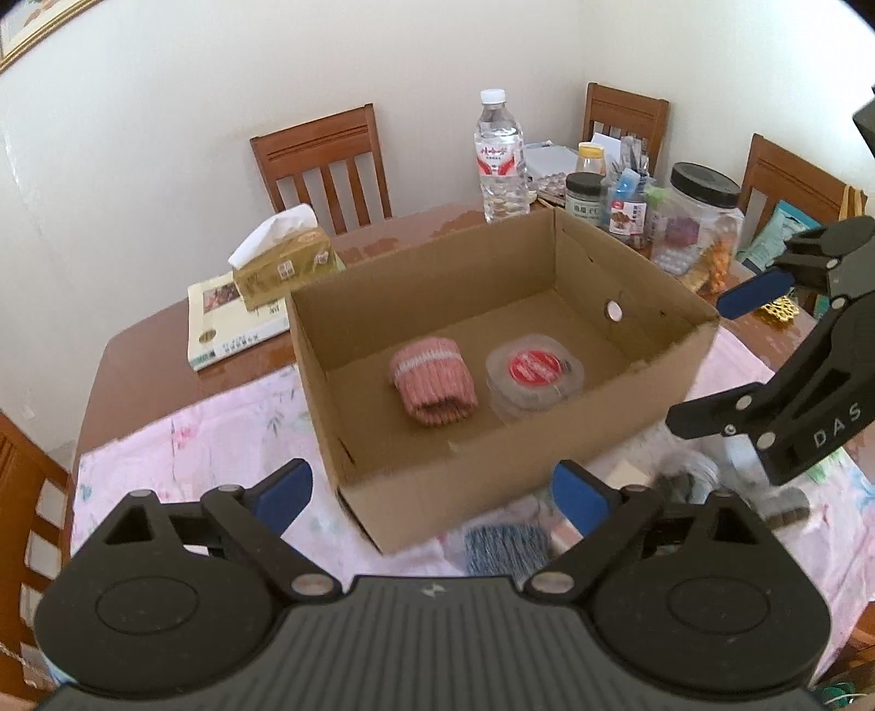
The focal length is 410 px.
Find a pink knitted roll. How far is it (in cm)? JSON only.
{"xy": [434, 383], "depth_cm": 33.7}
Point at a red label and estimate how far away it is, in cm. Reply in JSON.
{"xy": [533, 375], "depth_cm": 32.4}
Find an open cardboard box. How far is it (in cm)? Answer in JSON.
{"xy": [492, 482], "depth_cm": 24.2}
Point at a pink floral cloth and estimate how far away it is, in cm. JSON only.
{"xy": [218, 437], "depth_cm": 36.3}
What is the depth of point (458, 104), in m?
1.18
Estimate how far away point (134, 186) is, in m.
0.91
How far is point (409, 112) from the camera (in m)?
1.14
